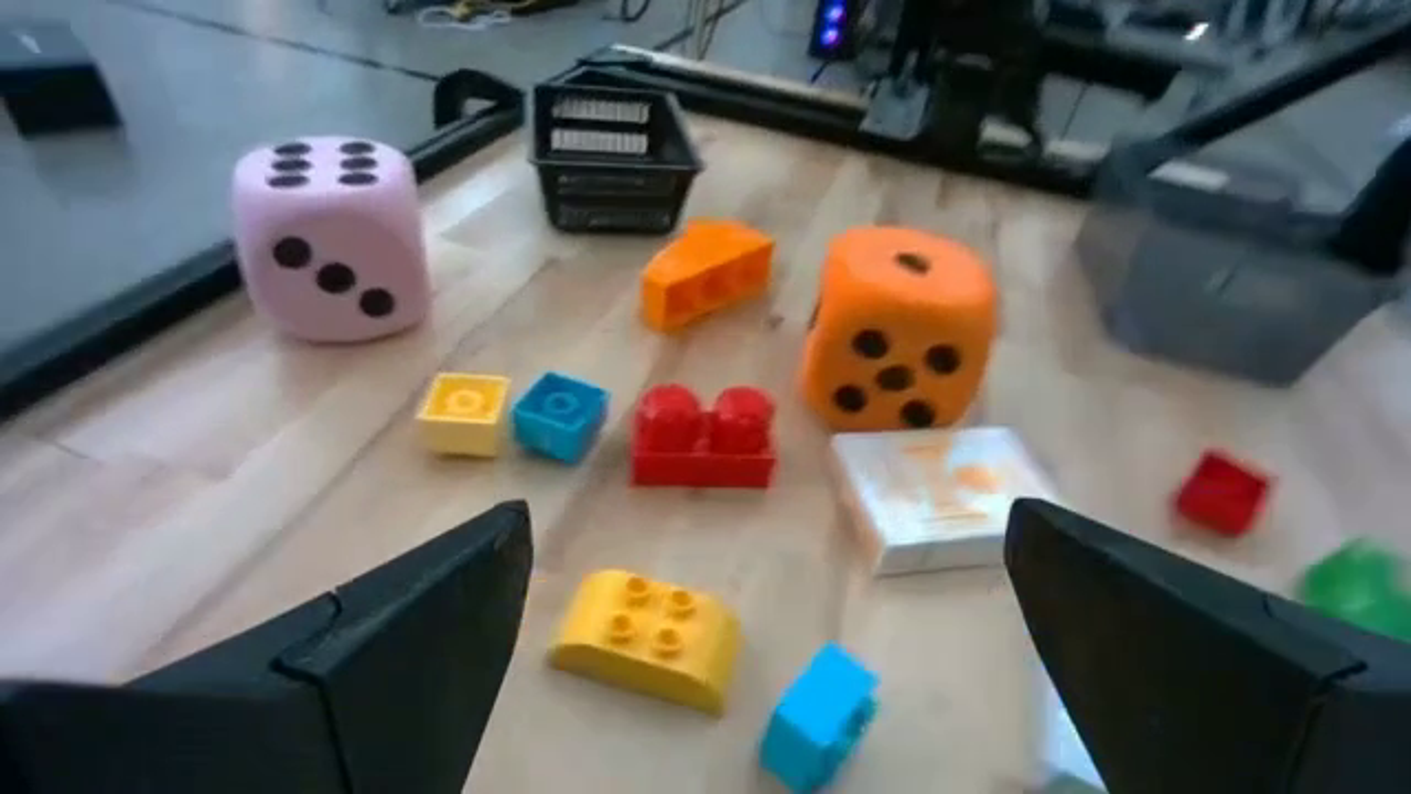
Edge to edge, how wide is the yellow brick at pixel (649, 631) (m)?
0.036 metres.

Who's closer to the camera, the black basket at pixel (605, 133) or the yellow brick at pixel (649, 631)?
The yellow brick.

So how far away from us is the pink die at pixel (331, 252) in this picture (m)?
0.329 metres.

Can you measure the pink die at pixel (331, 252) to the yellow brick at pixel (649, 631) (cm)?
23.2 centimetres.

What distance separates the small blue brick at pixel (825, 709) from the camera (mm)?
213 millimetres.

